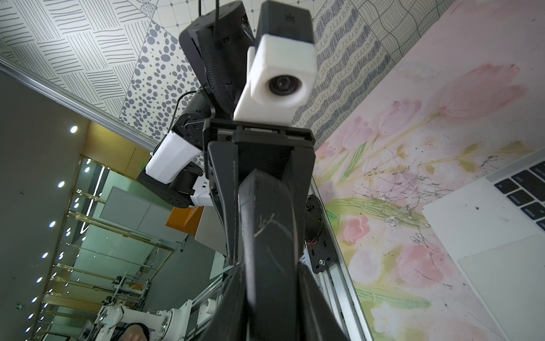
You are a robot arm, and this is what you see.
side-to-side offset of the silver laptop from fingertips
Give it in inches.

11.6 in to the right

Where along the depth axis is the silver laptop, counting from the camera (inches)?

10.3 in

